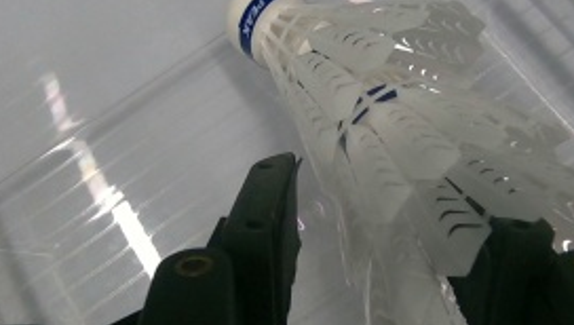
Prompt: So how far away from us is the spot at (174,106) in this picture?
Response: 17.9 cm

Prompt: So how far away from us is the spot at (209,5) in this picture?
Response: 18.9 cm

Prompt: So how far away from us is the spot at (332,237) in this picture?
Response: 15.4 cm

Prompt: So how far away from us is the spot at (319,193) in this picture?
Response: 15.8 cm

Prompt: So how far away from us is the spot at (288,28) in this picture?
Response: 13.6 cm

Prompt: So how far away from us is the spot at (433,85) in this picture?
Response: 11.8 cm

